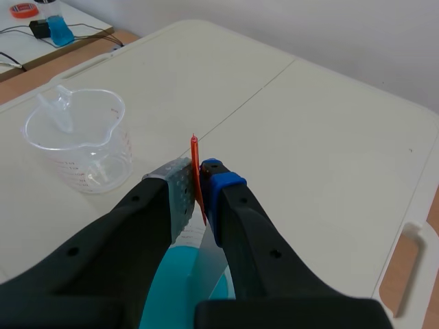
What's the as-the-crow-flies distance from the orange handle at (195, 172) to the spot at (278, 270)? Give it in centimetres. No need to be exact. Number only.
7

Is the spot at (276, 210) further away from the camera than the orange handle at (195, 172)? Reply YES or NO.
YES

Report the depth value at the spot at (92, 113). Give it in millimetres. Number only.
305

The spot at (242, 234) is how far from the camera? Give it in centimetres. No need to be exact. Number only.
8

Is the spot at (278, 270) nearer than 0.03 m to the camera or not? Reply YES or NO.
NO

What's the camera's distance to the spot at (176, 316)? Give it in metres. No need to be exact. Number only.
0.21

